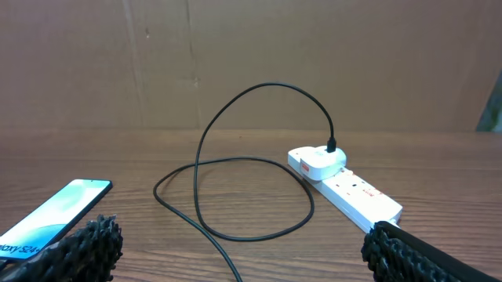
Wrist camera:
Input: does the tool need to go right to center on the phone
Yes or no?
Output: no
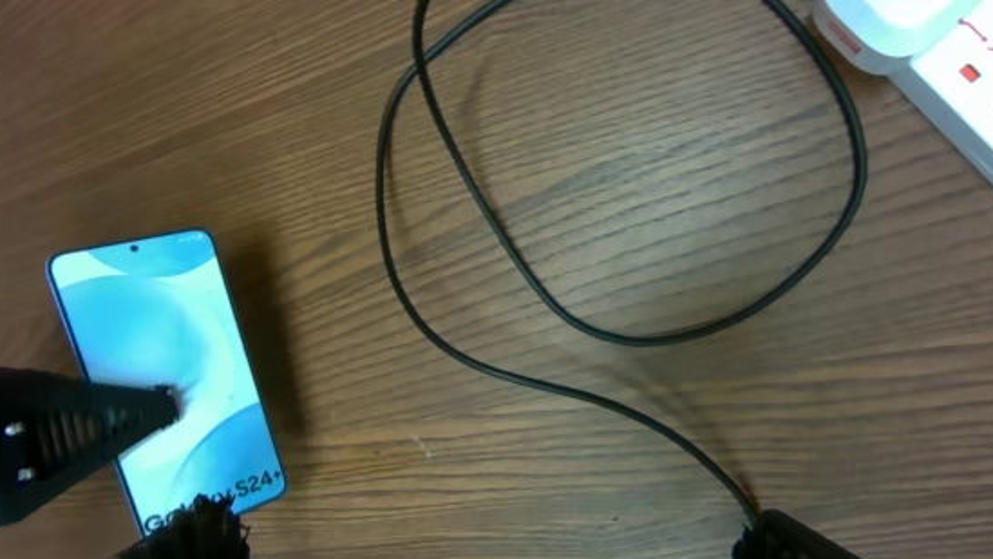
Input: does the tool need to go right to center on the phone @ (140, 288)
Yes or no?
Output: no
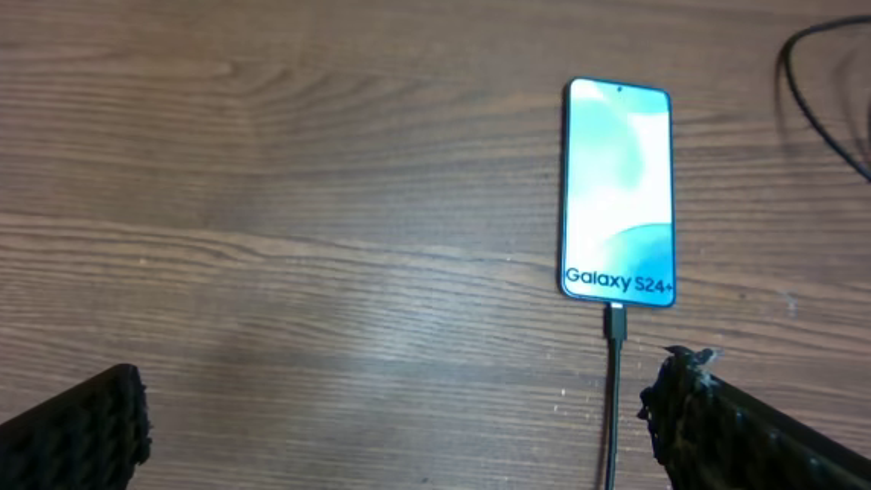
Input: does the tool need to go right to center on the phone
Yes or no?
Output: yes
